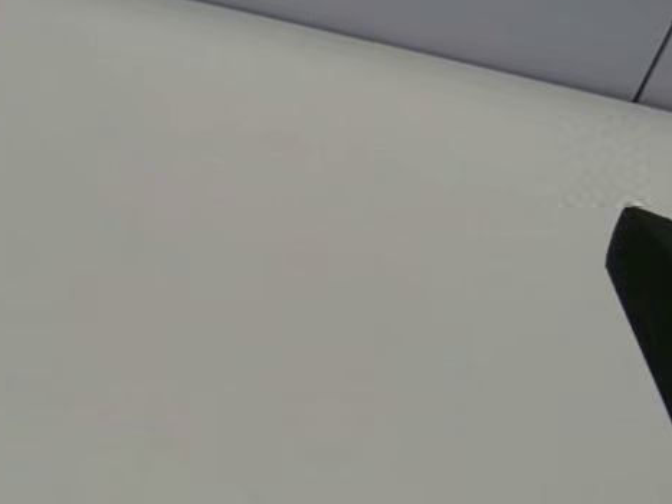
the spot at (15, 154) or the spot at (377, 43) nearer camera: the spot at (15, 154)
the spot at (333, 373) or the spot at (641, 169) nearer camera: the spot at (333, 373)
the spot at (94, 75) or the spot at (248, 379) nearer camera: the spot at (248, 379)
estimated 3D distance, the spot at (641, 169) to the spot at (248, 379): 30.2 cm
depth of the spot at (541, 202): 54.2 cm
range the spot at (541, 202) to the spot at (377, 43): 17.2 cm
